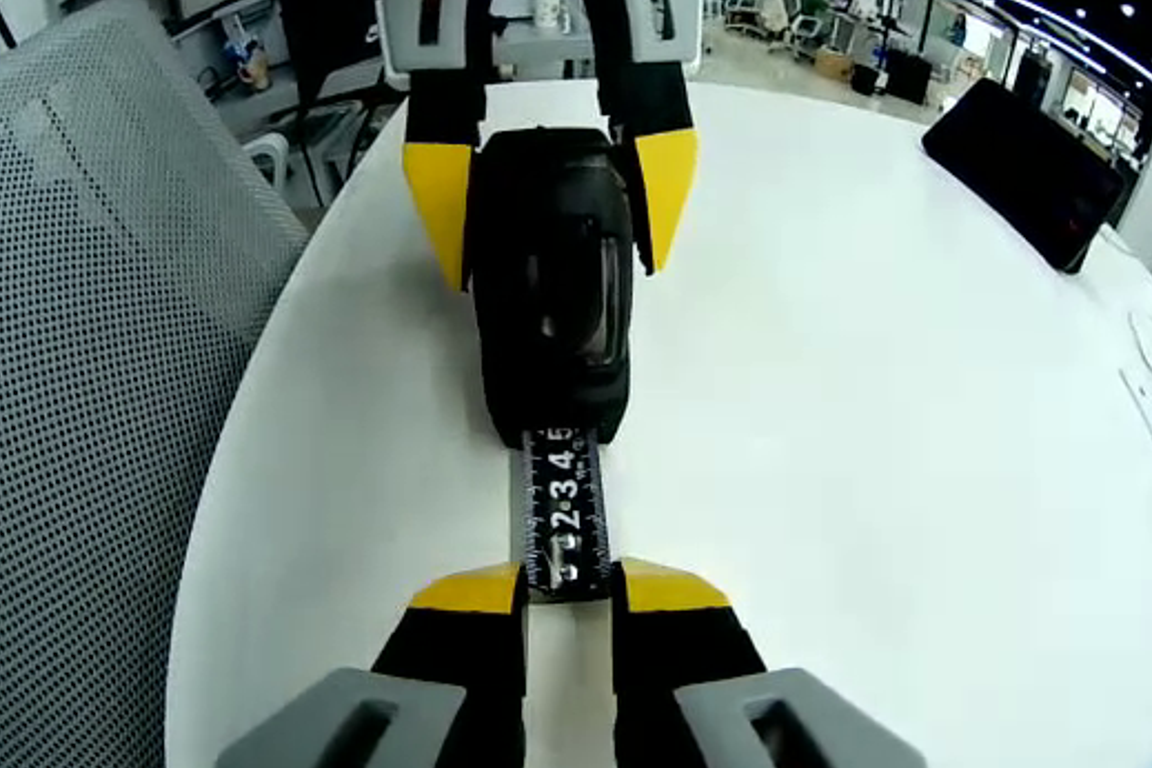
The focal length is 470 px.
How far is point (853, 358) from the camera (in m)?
0.18
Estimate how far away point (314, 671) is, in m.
0.10
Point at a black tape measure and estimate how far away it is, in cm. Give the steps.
Position in the image: (564, 529)
Edges: (526, 514), (601, 513)
Apparent span = sqrt((601 - 526)^2 + (514 - 513)^2) = 75 px
Physical span ≈ 2.1 cm
Depth = focal length * physical span / apparent span = 470 * 2.1 / 75 = 13.2 cm
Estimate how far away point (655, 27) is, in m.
0.12
